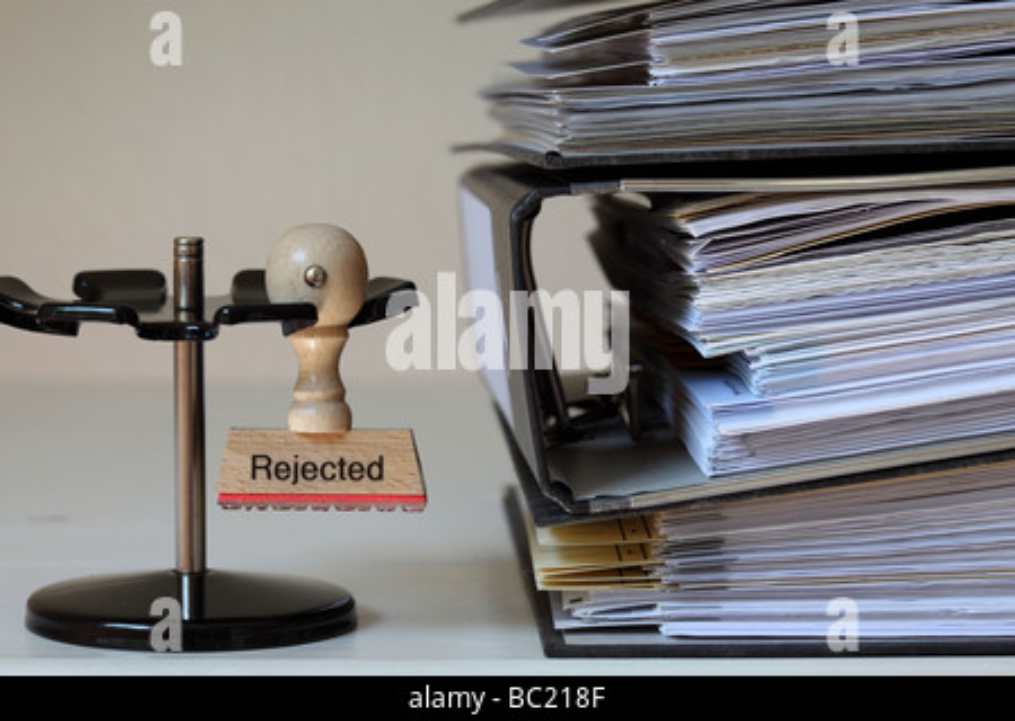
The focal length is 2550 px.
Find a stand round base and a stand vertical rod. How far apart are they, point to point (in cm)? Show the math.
Stand round base: pixel (190, 611), depth: about 83.0 cm
Stand vertical rod: pixel (188, 415), depth: about 84.6 cm
Offset across the image: about 6.4 cm
Depth offset = 84.6 - 83.0 = 1.6 cm
Distance = sqrt(offset across the image^2 + depth offset^2) = sqrt(6.4^2 + 1.6^2) = 6.6 cm
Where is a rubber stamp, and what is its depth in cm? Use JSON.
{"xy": [321, 399], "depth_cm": 83.2}
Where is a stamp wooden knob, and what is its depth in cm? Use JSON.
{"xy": [337, 305], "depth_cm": 82.7}
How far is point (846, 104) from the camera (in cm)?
81.5
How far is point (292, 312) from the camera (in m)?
0.81
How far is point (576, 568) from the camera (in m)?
0.84
